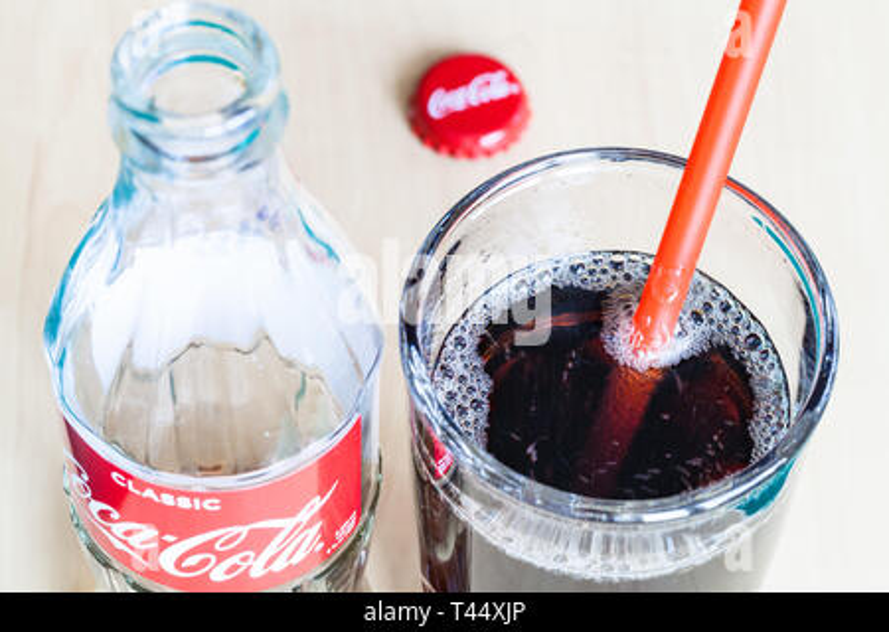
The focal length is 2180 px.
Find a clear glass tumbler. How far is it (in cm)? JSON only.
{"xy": [567, 524], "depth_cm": 42.3}
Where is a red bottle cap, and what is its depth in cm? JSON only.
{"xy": [469, 107], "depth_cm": 56.9}
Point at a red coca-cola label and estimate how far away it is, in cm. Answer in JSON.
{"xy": [220, 520], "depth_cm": 44.3}
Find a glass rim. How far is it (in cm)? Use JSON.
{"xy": [617, 506], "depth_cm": 41.6}
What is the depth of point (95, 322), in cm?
46.4
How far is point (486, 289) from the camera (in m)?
0.48
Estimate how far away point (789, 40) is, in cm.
59.3
